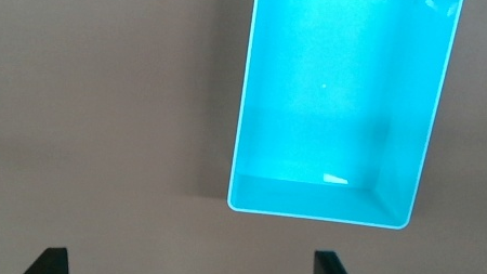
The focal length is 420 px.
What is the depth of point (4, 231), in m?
0.67
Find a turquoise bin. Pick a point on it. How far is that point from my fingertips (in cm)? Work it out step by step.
Where the fingertips would meet: pixel (194, 259), depth ≈ 16.4 cm
Turquoise bin: pixel (351, 42), depth ≈ 59.2 cm
Ahead = object depth − fingertip depth = 59.2 − 16.4 = 42.8 cm
Right of the fingertips ≈ 19.3 cm
Down from the fingertips ≈ -15.0 cm
Distance = √(ahead² + right² + down²) = √(42.8² + 19.3² + (-15.0)²) = 49.3 cm
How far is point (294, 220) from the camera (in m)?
0.66
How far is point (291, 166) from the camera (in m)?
0.64
